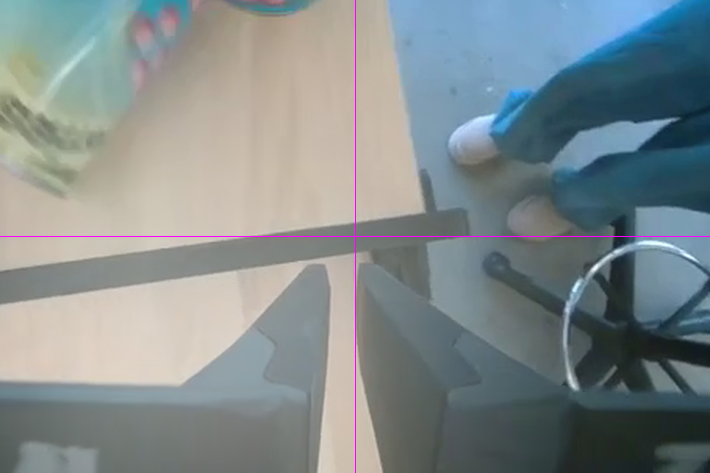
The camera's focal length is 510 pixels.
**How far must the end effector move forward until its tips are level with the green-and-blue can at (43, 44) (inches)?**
2.2 inches ahead.

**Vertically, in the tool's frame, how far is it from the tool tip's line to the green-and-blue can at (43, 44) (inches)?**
The green-and-blue can at (43, 44) is 1.9 inches up.

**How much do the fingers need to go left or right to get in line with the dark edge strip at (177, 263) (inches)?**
Maybe 1.9 inches left.

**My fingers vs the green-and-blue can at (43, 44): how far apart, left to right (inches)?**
Best guess: 3.3 inches left.

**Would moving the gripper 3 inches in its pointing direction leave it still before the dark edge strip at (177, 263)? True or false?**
False

